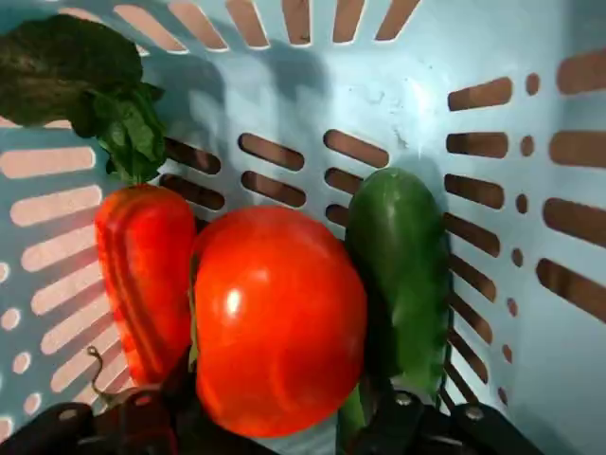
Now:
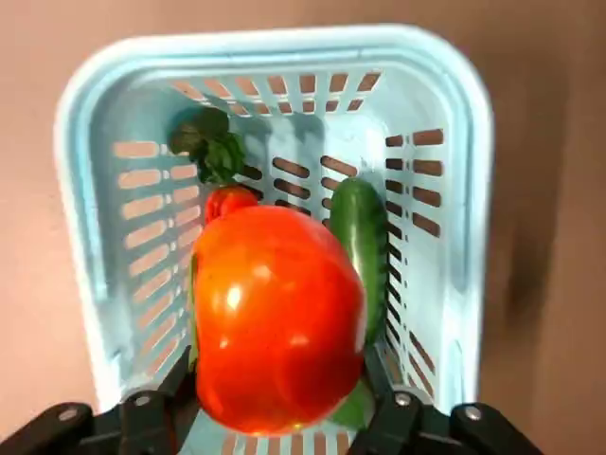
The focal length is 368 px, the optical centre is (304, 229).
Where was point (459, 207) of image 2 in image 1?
out of view
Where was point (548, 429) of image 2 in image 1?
out of view
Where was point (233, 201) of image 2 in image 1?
[154, 217]
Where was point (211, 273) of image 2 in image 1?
moved
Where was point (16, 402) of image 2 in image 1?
out of view
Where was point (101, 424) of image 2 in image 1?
on the gripper
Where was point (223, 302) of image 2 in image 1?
moved
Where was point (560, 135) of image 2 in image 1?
out of view
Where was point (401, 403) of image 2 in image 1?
on the gripper
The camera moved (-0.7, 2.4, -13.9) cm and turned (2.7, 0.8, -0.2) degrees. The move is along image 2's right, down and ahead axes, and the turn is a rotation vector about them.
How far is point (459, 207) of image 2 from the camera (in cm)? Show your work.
Match in image 1: out of view, so can't triangulate
Estimated depth ≈ 17.7 cm
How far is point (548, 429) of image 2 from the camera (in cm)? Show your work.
Match in image 1: out of view, so can't triangulate
Estimated depth ≈ 36.7 cm
